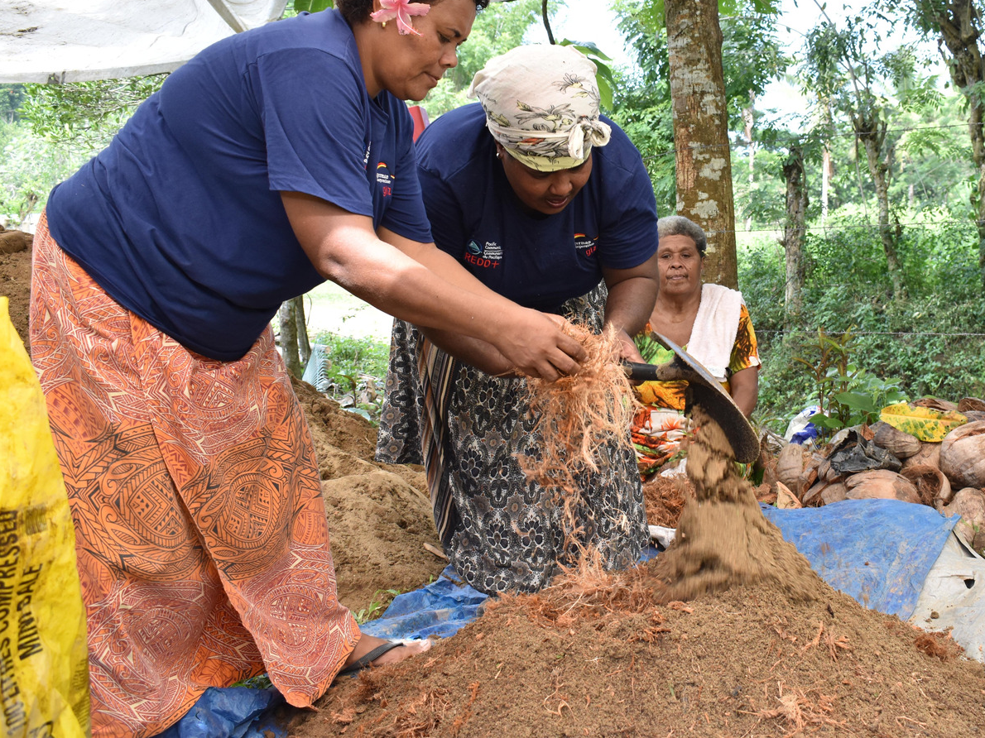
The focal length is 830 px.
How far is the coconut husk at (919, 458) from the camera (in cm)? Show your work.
Edge pixels: (902, 473), (941, 441)
True size ≈ 20.9 cm
Size in pixels = sqrt((941 - 902)^2 + (473 - 441)^2) = 50 px
Distance = focal length * true size / size in pixels = 830 * 20.9 / 50 = 346.9 cm
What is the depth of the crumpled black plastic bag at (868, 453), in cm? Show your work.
Edge pixels: (828, 459), (899, 460)
True size ≈ 29.4 cm
Size in pixels = sqrt((899 - 828)^2 + (460 - 459)^2) = 71 px
Distance = focal length * true size / size in pixels = 830 * 29.4 / 71 = 343.7 cm
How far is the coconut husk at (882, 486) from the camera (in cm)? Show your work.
Edge pixels: (844, 483), (916, 488)
True size ≈ 27.7 cm
Size in pixels = sqrt((916 - 844)^2 + (488 - 483)^2) = 72 px
Distance = focal length * true size / size in pixels = 830 * 27.7 / 72 = 319.3 cm
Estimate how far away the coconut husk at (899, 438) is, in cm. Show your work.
Edge pixels: (871, 426), (920, 449)
True size ≈ 22.8 cm
Size in pixels = sqrt((920 - 871)^2 + (449 - 426)^2) = 54 px
Distance = focal length * true size / size in pixels = 830 * 22.8 / 54 = 350.4 cm
